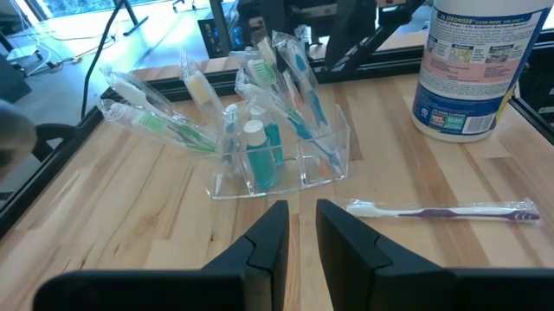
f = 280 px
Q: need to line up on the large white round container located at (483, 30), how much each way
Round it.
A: Shift 19 cm right and 8 cm up.
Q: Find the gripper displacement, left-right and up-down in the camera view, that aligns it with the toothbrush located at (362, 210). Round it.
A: Go 8 cm right and 11 cm down.
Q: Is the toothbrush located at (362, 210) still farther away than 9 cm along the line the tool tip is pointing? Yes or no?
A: Yes.
